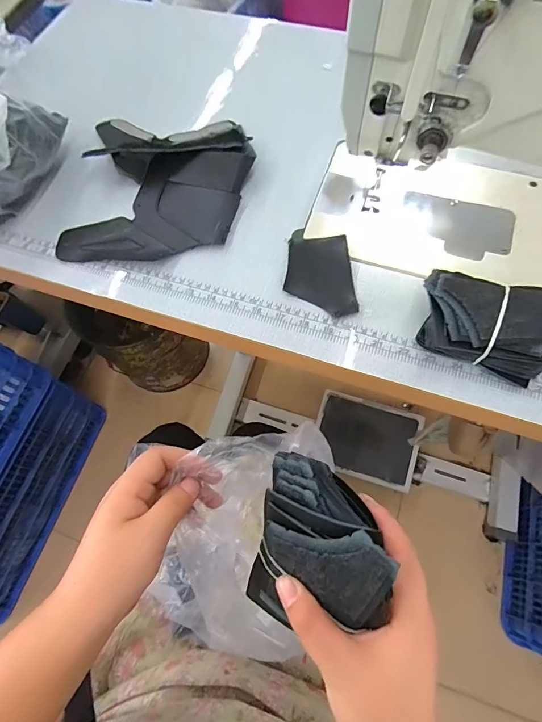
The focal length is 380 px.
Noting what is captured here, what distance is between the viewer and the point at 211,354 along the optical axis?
1.195 metres

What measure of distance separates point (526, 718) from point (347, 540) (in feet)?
3.582

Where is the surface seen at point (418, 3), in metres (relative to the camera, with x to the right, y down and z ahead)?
(0.094, -0.227, 0.243)

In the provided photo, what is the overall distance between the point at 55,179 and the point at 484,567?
119.6 centimetres

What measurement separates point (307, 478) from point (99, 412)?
38.84 inches

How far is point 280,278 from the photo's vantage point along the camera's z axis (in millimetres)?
404

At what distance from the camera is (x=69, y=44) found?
662 millimetres

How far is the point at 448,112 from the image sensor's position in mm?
298

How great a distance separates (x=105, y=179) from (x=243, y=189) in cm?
19.1

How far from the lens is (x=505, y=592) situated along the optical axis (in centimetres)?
90.4

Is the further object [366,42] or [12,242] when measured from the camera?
[12,242]

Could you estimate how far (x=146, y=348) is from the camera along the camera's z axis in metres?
0.892

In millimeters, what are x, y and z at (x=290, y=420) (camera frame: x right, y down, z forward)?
(54, 170, 1094)

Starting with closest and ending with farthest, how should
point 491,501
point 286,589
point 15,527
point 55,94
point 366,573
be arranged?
point 366,573 < point 286,589 < point 55,94 < point 15,527 < point 491,501

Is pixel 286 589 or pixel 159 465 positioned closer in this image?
pixel 286 589

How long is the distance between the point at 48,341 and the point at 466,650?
1341mm

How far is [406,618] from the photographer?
8.51 inches

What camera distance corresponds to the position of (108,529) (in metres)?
0.251

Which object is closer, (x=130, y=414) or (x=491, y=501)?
(x=491, y=501)

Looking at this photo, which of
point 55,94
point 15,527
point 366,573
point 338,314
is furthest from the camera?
point 15,527

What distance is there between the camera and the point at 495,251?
0.414m

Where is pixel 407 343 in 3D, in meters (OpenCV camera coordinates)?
(0.134, -0.017, 0.376)

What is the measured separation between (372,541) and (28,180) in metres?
0.509
